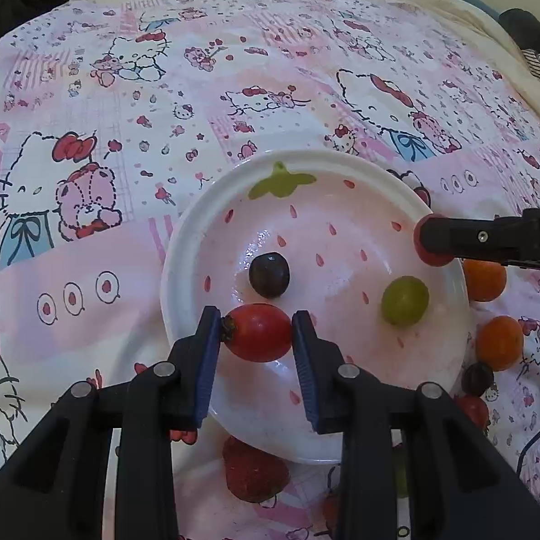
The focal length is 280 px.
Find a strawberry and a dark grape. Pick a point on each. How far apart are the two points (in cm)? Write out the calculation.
Strawberry: at (253, 474), depth ~ 9.9 cm
Dark grape: at (269, 274), depth ~ 15.6 cm
Offset across the image ~ 9.1 cm
Depth offset = 15.6 - 9.9 = 5.7 cm
Straight-line distance = sqrt(offset across the image**2 + depth offset**2) = sqrt(9.1**2 + 5.7**2) = 10.7 cm
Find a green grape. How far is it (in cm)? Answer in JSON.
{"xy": [405, 299], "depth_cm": 15.3}
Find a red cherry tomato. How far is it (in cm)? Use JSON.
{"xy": [259, 333], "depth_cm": 11.2}
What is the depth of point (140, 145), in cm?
18.6
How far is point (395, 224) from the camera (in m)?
0.19
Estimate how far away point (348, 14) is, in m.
0.37
